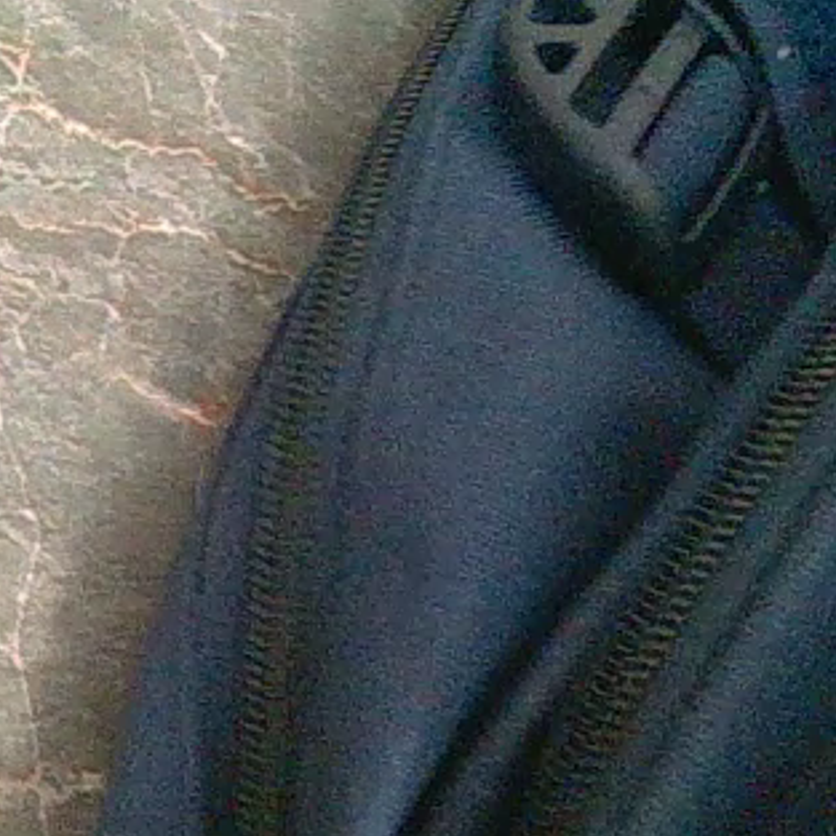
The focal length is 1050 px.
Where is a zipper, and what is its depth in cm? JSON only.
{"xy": [596, 719], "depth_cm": 11.4}
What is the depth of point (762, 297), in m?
0.154
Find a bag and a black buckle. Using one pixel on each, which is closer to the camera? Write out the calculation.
Bag: pixel (655, 580), depth ~ 11.6 cm
Black buckle: pixel (602, 44), depth ~ 14.2 cm
Compare the depths: 11.6 < 14.2
Answer: bag
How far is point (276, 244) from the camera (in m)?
0.145
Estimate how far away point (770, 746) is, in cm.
10.6
